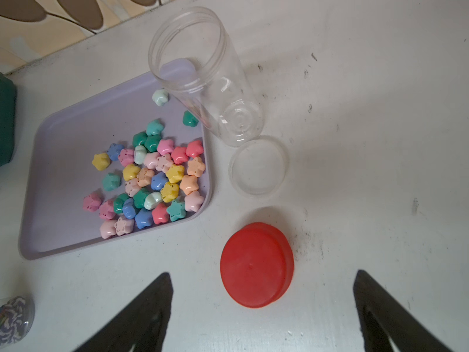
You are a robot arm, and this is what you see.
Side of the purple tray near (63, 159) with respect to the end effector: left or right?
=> left
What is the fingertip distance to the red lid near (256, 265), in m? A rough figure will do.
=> 0.09 m
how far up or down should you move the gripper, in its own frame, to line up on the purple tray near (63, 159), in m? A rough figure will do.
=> down: 0.04 m
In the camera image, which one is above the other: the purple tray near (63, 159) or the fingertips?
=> the purple tray near (63, 159)
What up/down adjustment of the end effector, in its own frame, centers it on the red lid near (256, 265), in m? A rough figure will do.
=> down: 0.06 m
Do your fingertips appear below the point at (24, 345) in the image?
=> no
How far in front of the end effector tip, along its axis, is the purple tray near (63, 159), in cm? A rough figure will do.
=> 23 cm
